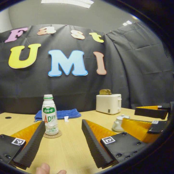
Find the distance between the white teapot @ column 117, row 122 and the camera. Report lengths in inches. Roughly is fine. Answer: 11 in
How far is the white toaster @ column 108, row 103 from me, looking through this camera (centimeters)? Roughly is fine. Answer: 59 cm
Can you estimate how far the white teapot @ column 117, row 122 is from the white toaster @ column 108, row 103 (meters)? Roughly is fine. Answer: 0.30 m
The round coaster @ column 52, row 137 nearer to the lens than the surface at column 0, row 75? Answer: yep
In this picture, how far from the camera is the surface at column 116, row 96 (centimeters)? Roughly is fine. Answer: 56 cm
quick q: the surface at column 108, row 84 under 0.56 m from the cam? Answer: nope
